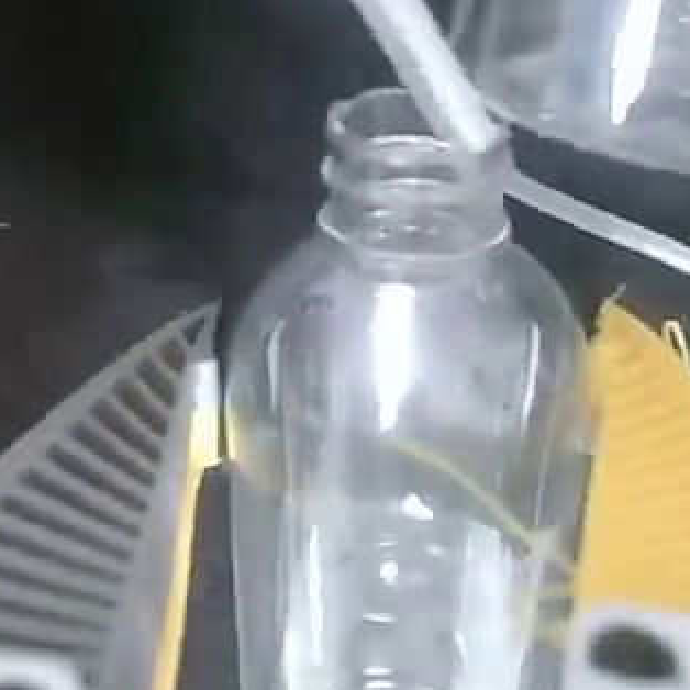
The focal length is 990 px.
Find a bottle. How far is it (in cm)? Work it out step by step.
Pixel: (409, 416)
Edges: (227, 413), (585, 413)
Size in the image = 585 − 227 = 358 px
Real size ≈ 4.4 cm
Distance = focal length × real size / size in the image = 990 × 4.4 / 358 = 12.2 cm
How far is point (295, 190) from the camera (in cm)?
15.4
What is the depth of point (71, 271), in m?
0.165
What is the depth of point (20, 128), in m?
0.157
